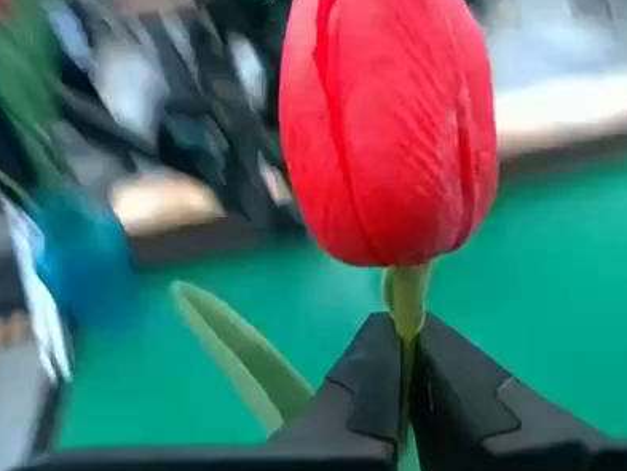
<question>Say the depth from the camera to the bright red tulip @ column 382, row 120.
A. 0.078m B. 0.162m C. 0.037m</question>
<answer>A. 0.078m</answer>
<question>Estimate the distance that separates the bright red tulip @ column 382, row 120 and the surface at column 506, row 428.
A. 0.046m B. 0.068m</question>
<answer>A. 0.046m</answer>
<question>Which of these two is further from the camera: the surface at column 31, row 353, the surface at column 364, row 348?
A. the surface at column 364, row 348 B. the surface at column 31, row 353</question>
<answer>B. the surface at column 31, row 353</answer>
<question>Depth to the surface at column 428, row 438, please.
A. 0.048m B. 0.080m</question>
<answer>B. 0.080m</answer>
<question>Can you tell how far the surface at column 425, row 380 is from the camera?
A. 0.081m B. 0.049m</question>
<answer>A. 0.081m</answer>
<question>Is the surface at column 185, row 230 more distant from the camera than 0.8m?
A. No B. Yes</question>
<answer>A. No</answer>
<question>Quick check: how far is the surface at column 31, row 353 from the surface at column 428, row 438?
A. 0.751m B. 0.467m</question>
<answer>B. 0.467m</answer>
